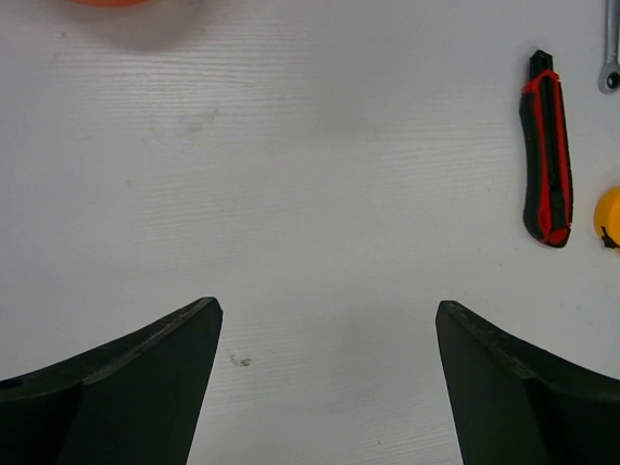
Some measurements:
(1) So is the wrench left of the fingers, or right of them?
Solution: right
(2) What's the approach-axis offset to the wrench from the fingertips? (Unit: centimetres)
Solution: 26.6 cm
